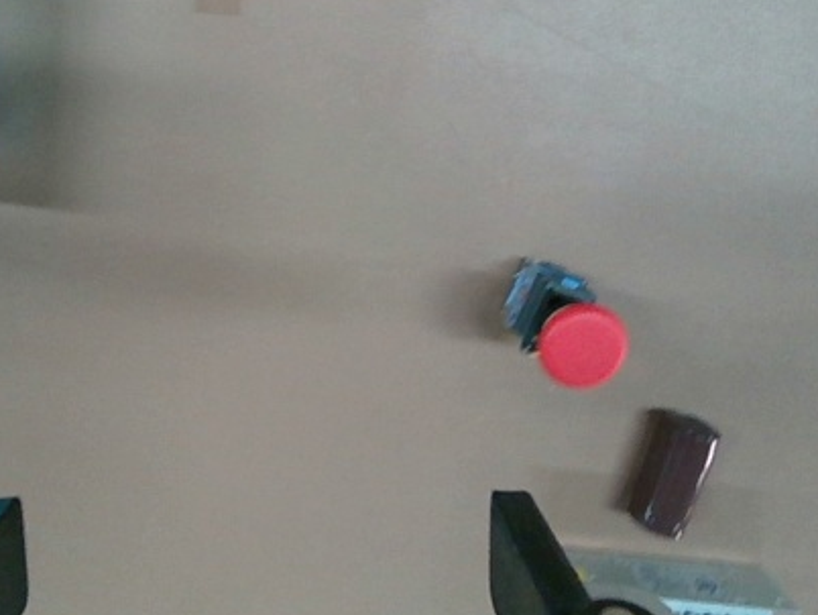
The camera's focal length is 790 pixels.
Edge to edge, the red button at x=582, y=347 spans 3.8cm.
